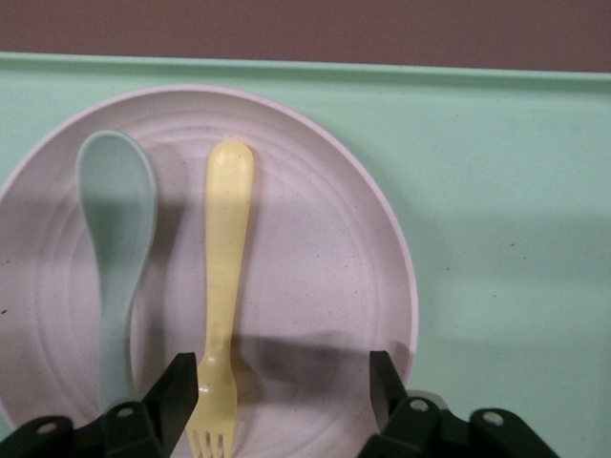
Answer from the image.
forward distance from fingertips along the gripper's axis to the spoon @ column 116, row 220	1 centimeter.
hand lateral shift for the spoon @ column 116, row 220	Left: 7 centimeters.
